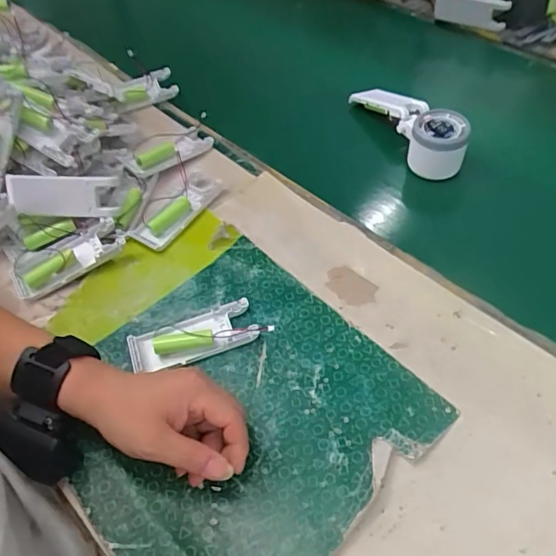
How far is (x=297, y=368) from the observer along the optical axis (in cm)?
42.0

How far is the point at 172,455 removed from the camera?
32.8 centimetres

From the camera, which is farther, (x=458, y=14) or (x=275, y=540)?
(x=458, y=14)

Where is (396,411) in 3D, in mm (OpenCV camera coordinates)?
(90, 102, 391)

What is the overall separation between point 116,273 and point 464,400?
1.086ft

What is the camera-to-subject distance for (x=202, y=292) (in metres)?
0.47

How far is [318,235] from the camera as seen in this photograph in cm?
50.8

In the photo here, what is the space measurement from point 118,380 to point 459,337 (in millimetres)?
271

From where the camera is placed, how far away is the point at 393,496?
1.156ft

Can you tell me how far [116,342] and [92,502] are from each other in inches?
5.20

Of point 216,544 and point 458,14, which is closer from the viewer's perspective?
point 216,544

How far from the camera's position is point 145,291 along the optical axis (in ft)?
1.57

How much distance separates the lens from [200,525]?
34.8 centimetres

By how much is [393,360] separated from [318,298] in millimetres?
86

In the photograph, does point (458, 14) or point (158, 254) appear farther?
point (458, 14)

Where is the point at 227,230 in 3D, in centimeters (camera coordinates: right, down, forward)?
(-4.9, -4.6, 50.0)

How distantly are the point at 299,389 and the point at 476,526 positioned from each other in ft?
0.50

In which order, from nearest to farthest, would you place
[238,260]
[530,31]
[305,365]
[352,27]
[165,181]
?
1. [305,365]
2. [238,260]
3. [165,181]
4. [530,31]
5. [352,27]

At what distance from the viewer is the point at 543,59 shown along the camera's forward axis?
0.71 meters

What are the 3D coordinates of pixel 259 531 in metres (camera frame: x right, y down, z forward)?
(-0.012, 0.170, 0.344)

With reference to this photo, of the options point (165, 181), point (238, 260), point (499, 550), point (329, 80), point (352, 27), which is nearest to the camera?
point (499, 550)

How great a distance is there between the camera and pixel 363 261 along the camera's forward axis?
48.3cm

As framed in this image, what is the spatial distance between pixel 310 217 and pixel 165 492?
0.963ft
